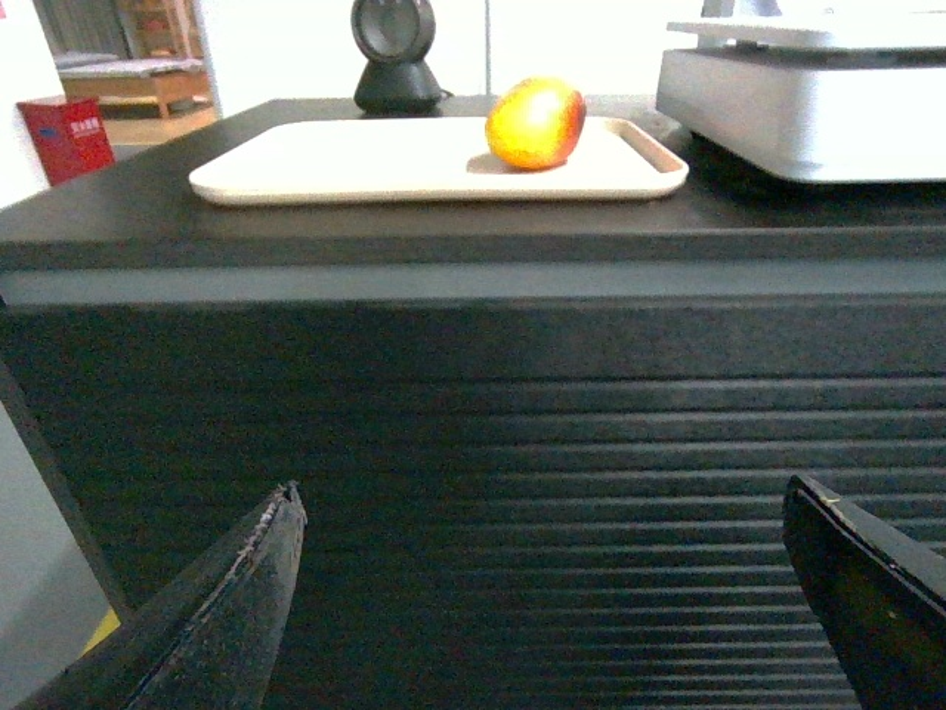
(1) how much left or right till im lined up with the white scale near (x=807, y=105)
1) left by 0.16 meters 2) right by 0.16 meters
Solution: 2)
(2) I want to know the distance between the gripper fingertips and the dark red mango near (x=535, y=123).
1) 0.12 meters 2) 0.17 meters 3) 0.24 meters 4) 0.33 meters
Solution: 4)
(3) Must the jaws be moved left so they line up with the checkout near (x=473, y=429)?
1) Yes 2) No
Solution: 1)
